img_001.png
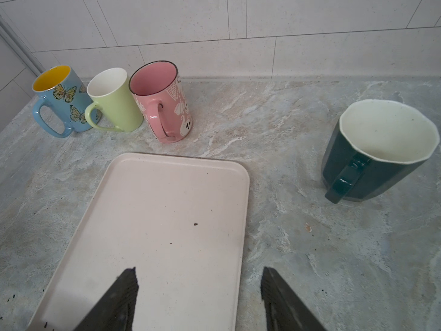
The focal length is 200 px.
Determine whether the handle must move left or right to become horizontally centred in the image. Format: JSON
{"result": "left"}

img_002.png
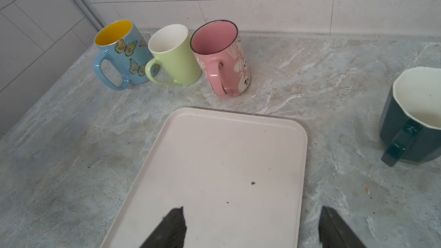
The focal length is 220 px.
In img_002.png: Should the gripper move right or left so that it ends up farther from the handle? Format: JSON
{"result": "left"}

